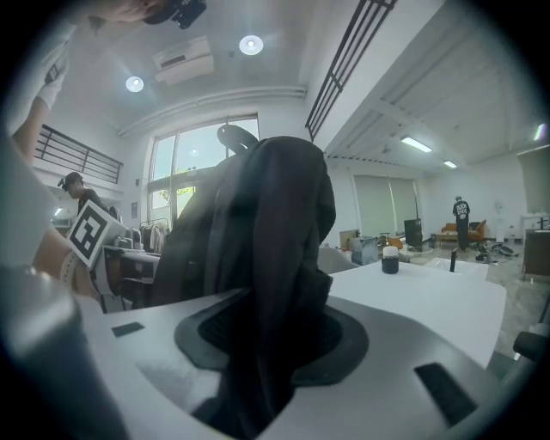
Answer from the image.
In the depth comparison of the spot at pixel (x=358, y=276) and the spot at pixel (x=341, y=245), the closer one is the spot at pixel (x=358, y=276).
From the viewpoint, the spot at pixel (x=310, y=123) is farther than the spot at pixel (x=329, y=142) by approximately 0.8 meters.
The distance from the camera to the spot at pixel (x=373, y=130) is 1.8 meters.
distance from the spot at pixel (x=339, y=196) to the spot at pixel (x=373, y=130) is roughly 1.6 meters
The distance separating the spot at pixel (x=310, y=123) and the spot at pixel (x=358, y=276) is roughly 3.5 meters.
